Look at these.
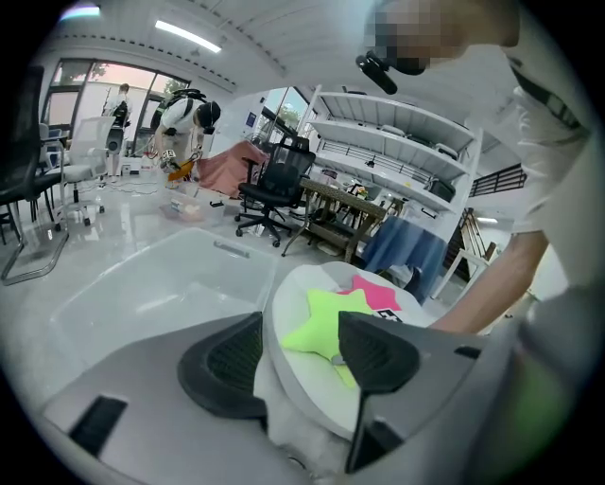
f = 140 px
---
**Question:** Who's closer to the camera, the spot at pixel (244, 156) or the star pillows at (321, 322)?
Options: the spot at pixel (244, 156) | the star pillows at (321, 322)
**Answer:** the star pillows at (321, 322)

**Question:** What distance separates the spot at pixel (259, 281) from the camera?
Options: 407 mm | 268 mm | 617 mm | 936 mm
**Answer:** 617 mm

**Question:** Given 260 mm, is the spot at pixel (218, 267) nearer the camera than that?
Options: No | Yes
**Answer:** No

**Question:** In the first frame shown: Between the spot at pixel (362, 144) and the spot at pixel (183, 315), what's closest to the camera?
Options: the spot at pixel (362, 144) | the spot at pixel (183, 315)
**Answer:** the spot at pixel (183, 315)

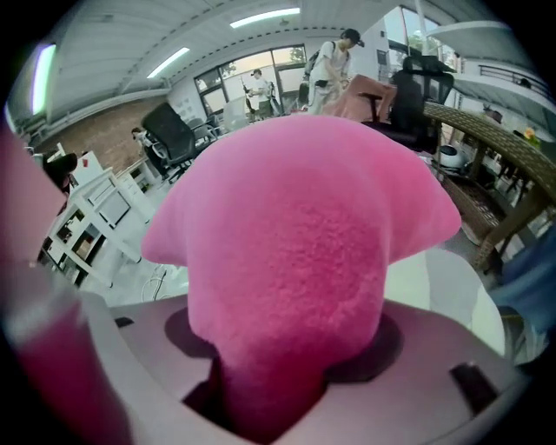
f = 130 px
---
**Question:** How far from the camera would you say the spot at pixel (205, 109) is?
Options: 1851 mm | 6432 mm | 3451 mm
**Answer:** 3451 mm

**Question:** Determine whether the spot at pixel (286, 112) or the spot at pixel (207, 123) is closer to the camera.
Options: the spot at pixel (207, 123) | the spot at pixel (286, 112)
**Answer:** the spot at pixel (207, 123)

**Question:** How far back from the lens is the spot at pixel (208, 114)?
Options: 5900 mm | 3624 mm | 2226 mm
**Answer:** 3624 mm

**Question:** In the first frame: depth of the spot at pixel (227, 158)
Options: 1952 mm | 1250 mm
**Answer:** 1250 mm

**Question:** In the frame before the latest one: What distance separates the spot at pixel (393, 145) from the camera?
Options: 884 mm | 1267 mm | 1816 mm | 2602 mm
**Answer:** 1267 mm

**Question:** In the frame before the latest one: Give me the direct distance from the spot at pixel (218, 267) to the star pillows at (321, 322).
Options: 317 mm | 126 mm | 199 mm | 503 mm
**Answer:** 503 mm

